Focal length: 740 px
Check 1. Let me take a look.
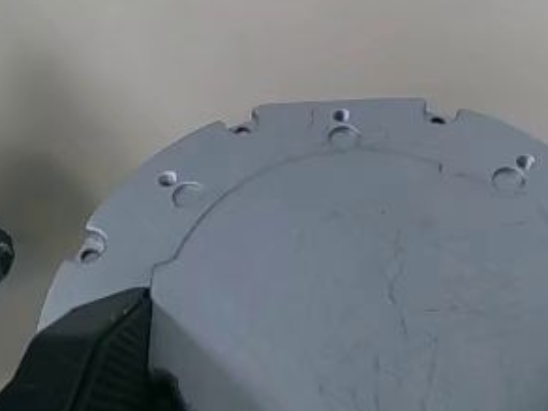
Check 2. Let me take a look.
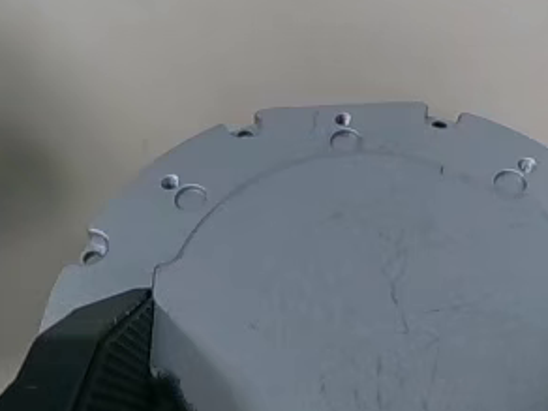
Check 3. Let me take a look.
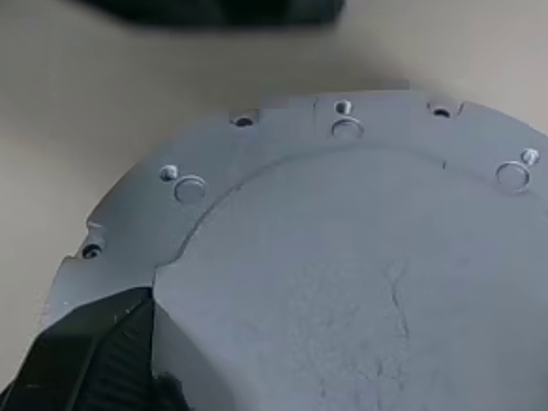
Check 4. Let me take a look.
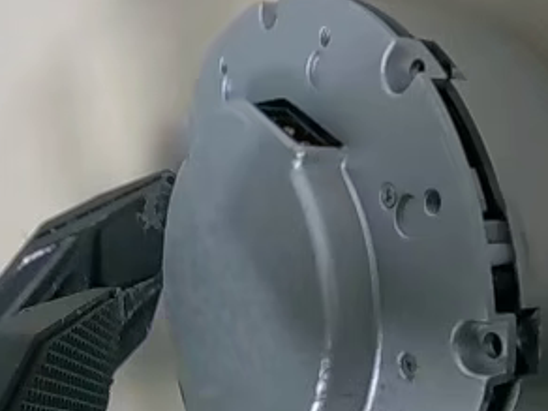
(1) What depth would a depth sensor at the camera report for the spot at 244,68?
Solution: 0.116 meters
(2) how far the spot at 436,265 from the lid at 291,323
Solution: 0.025 meters
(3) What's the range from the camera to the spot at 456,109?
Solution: 0.082 meters
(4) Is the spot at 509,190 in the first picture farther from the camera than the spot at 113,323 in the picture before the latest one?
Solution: Yep
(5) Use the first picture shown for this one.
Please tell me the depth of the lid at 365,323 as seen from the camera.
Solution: 0.094 meters
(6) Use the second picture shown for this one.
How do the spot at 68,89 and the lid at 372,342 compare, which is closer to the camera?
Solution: The lid at 372,342
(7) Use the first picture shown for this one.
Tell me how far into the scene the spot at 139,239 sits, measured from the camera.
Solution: 0.106 meters
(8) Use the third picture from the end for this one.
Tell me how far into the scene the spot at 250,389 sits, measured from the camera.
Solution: 0.088 meters
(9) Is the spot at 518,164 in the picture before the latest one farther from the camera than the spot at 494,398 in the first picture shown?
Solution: Yep
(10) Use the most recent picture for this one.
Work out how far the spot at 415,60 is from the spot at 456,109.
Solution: 0.008 meters
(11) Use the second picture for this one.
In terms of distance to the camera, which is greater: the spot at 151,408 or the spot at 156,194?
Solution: The spot at 156,194
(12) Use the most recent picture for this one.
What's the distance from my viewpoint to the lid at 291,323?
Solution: 0.098 meters
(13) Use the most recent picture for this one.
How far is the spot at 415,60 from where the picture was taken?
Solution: 0.085 meters
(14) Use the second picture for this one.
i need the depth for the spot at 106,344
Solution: 0.076 meters
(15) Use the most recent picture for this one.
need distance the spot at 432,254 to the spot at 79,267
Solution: 0.088 meters
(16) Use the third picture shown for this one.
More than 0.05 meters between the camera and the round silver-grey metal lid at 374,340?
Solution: Yep
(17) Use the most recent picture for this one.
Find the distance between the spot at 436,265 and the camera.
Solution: 0.081 meters
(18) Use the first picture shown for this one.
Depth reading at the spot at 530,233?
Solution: 0.102 meters
